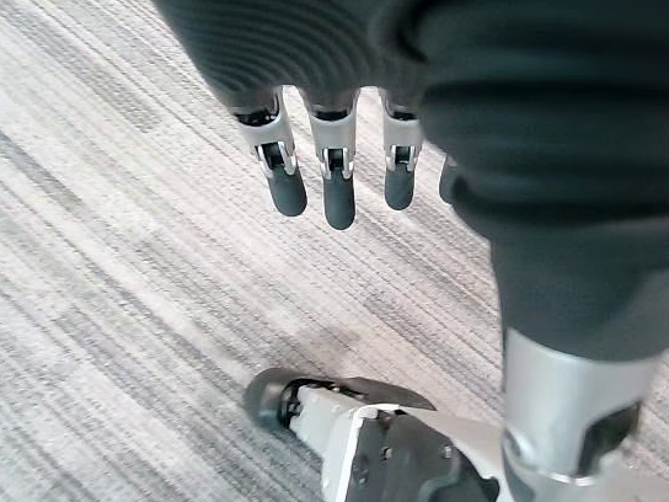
Compute the depth of the point at (631, 11) in camera coordinates. Measure in inches.
1.5 inches
Taking depth into account, what's the distance between the point at (219, 68) and the point at (631, 11) (inches)?
2.8 inches
I want to know how far the point at (598, 466) is from the camera. Measure in inches.
2.4 inches
what is distance of the point at (352, 76) to the camera
Measure in inches.
3.1 inches
